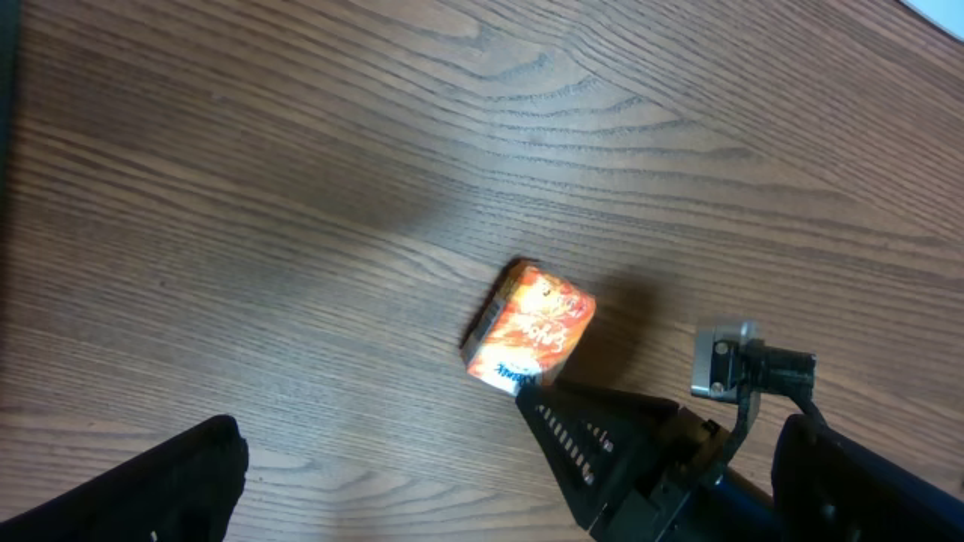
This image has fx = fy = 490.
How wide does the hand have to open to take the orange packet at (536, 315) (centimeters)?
5.8 centimeters

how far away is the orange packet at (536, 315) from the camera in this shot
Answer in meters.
0.284 meters

